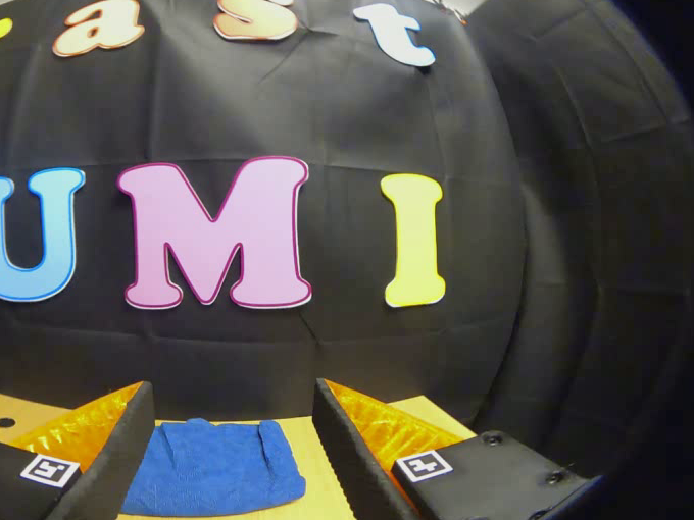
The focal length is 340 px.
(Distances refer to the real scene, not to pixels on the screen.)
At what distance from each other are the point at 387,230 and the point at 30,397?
0.971 metres

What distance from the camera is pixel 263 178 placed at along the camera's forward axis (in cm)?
57.5

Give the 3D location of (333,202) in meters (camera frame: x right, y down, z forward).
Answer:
(-0.024, -0.127, 0.635)

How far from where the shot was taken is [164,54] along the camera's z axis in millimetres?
499

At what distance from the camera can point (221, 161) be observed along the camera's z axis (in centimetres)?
55.6

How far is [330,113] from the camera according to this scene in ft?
2.114

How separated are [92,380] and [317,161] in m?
0.732

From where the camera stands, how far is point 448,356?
2.599ft

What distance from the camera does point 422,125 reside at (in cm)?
73.7

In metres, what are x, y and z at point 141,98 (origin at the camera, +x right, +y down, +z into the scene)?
(-0.388, -0.386, 0.492)

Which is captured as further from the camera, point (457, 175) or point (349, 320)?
point (457, 175)

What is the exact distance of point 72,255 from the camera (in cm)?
46.6

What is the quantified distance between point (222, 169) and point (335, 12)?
2.124ft

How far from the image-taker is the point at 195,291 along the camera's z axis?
1.825ft

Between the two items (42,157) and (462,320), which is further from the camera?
(462,320)

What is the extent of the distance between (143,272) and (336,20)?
0.875m

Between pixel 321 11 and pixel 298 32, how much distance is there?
0.477 feet

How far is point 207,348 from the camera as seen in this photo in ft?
1.917

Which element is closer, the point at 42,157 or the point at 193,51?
the point at 42,157

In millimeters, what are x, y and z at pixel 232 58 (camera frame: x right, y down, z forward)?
(-209, -509, 565)

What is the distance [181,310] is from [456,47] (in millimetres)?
1180
